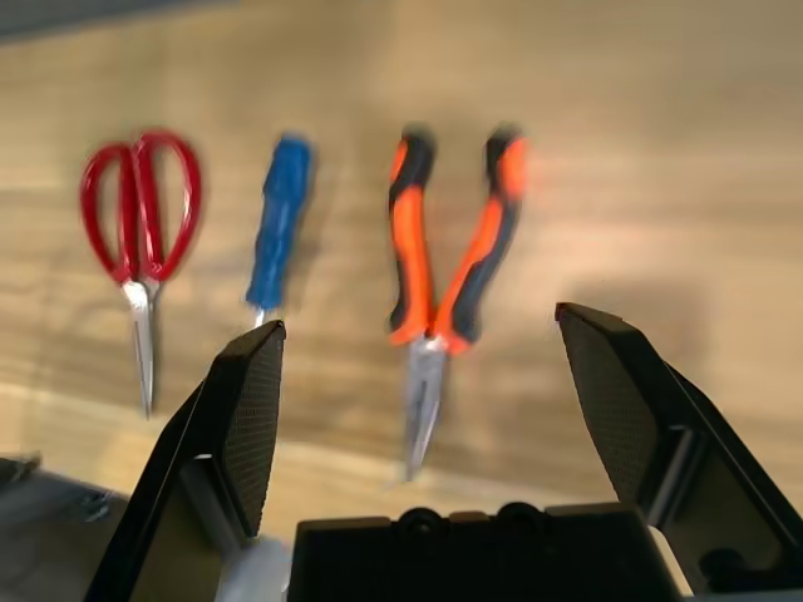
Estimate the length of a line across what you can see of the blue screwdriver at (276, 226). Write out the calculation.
Actual span ~ 8.3 cm
Endpoints: (257, 310), (297, 136)
Apparent span = sqrt((297 - 257)**2 + (310 - 136)**2) = 179 px
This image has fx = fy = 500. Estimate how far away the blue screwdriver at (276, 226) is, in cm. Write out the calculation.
Depth = focal length * actual span / apparent span = 500 * 8.3 / 179 = 23.2 cm
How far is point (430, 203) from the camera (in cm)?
21.5
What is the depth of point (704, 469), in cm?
7.6
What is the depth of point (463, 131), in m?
0.212
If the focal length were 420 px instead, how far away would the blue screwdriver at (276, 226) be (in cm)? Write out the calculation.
Depth = focal length * actual span / apparent span = 420 * 8.3 / 179 = 19.5 cm
